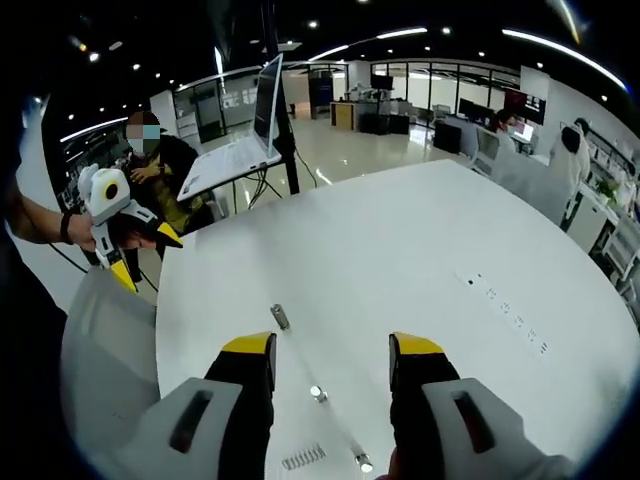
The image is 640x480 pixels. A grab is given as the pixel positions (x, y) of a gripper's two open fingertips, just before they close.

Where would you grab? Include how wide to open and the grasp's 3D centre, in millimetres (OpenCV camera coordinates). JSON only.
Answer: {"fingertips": [[268, 324], [293, 313]], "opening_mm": 41, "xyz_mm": [-70, 107, 287]}

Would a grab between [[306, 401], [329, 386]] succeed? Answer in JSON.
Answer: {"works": true}

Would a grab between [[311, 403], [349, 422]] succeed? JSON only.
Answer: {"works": false, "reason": "misses"}

